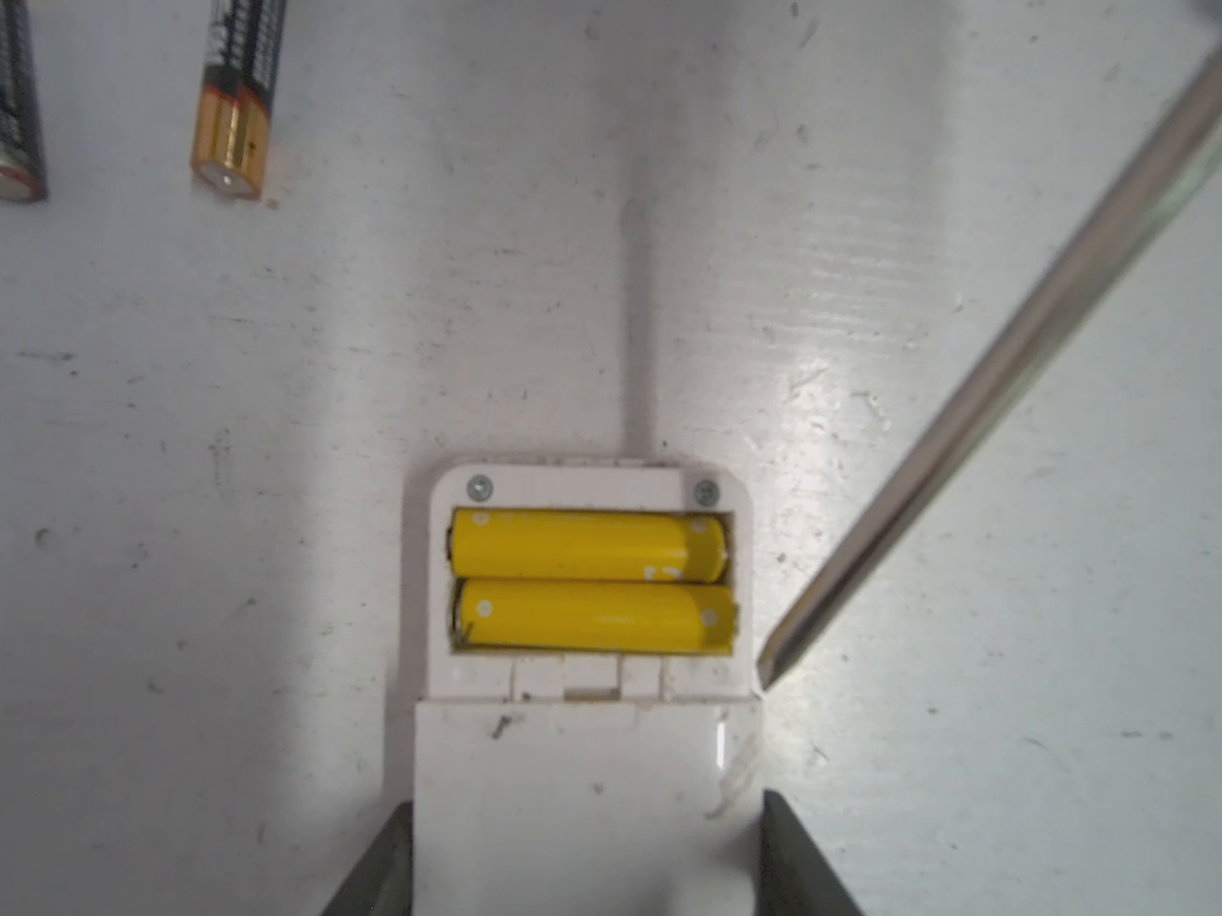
How long is the yellow battery at (511, 544) physically?
Approximately 1.6 inches
Along the viewing direction, how far away is the yellow battery at (511, 544)?
Approximately 3.2 inches
